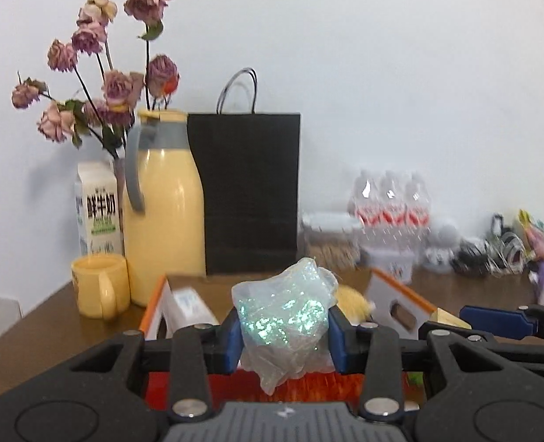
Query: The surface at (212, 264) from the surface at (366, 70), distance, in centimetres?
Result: 55
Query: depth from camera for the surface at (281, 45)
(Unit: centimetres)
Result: 67
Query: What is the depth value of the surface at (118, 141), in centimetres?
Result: 58
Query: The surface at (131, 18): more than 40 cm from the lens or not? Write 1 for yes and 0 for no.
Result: 1
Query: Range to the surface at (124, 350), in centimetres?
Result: 8
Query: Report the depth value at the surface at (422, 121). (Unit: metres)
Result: 0.71
